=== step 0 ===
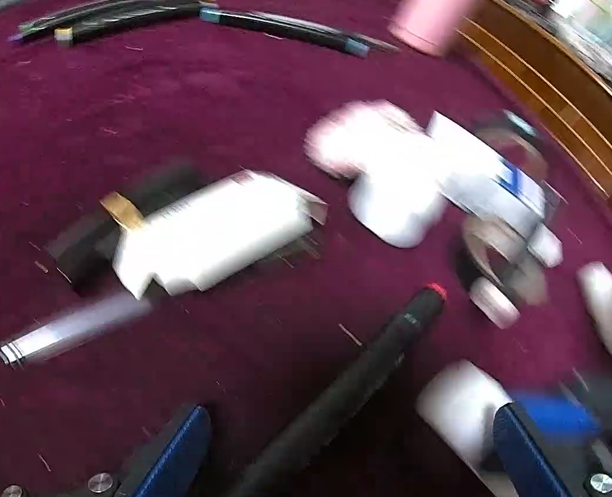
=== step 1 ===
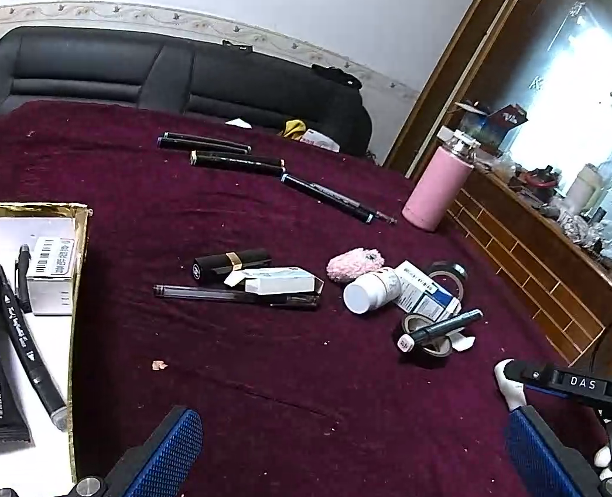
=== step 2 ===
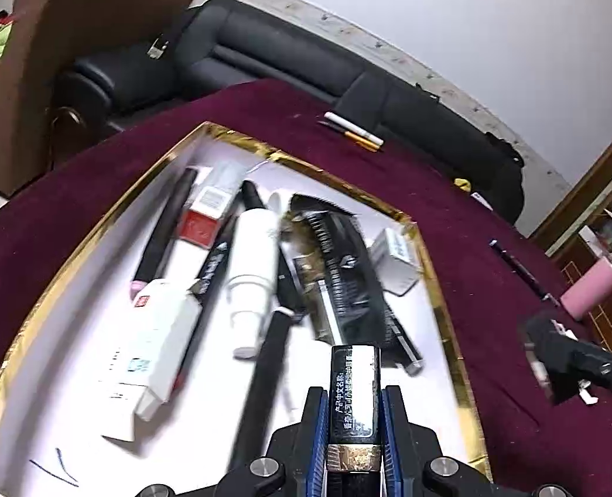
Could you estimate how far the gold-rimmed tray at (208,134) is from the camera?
approx. 28.8 centimeters
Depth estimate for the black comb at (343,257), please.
approx. 22.8 centimeters
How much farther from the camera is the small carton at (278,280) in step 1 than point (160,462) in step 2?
16.9 centimeters
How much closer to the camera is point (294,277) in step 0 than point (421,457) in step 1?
6.9 centimeters
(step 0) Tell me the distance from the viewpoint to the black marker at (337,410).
approx. 10.2 centimeters
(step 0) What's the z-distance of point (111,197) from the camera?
approx. 13.6 centimeters
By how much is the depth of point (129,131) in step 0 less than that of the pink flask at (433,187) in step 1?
39.0 centimeters
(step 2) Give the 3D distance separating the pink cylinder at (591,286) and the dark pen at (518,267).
approx. 18.9 centimeters
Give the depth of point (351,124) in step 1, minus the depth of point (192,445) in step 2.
142.3 centimeters
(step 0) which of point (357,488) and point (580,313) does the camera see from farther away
point (580,313)
